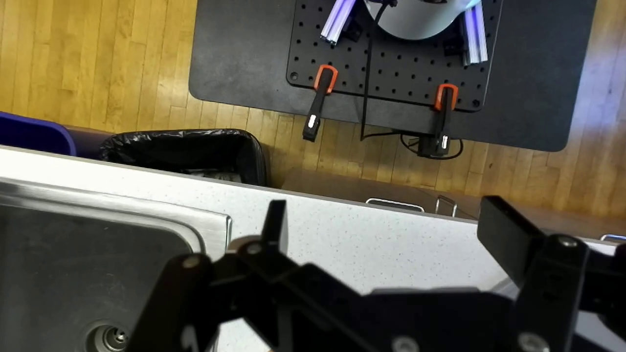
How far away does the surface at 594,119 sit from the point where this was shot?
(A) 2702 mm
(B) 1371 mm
(B) 1371 mm
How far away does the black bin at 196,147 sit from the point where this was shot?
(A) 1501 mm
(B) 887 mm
(B) 887 mm
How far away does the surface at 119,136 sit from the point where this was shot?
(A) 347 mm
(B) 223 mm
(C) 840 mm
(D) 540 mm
(C) 840 mm
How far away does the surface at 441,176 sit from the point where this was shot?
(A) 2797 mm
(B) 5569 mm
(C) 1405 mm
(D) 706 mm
(C) 1405 mm
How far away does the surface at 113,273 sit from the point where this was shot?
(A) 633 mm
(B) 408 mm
(A) 633 mm
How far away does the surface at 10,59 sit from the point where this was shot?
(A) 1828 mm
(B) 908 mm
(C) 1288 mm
(C) 1288 mm
